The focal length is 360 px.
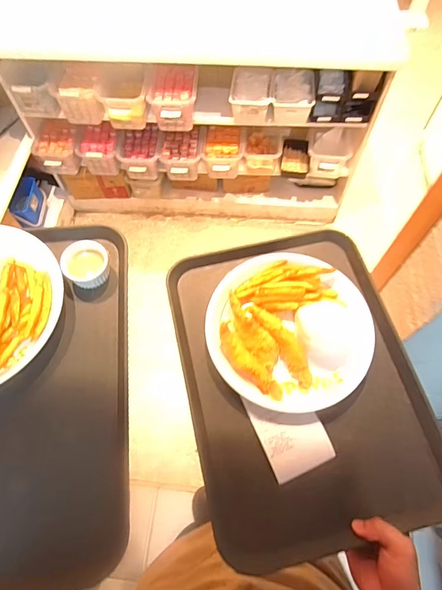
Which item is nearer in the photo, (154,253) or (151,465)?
(151,465)

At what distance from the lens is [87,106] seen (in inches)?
59.70

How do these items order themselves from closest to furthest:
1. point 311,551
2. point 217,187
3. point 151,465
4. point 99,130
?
point 311,551, point 151,465, point 99,130, point 217,187

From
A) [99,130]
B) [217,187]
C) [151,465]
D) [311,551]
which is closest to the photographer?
[311,551]

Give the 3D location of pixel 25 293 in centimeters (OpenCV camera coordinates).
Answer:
(-24.4, -0.2, 45.0)

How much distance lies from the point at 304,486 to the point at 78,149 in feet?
5.819

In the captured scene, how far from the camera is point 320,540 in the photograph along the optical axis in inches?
16.33

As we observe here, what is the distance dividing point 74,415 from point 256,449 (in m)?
0.219

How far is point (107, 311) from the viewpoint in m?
0.469

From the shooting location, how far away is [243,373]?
0.471 m

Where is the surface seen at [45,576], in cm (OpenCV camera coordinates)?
(-16.7, 26.8, 34.3)

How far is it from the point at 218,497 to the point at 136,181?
1.746m

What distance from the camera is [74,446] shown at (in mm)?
389

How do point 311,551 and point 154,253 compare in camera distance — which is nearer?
point 311,551

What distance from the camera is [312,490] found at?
0.432m

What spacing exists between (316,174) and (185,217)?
787mm

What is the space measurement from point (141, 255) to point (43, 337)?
1.644m

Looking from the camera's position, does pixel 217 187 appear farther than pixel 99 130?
Yes

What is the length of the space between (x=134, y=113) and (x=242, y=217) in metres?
0.841

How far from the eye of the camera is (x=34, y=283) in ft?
1.495

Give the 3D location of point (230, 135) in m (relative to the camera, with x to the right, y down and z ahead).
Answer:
(0.044, -0.790, 1.781)

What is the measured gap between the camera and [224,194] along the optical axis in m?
2.030

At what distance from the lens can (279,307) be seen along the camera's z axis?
0.508 meters
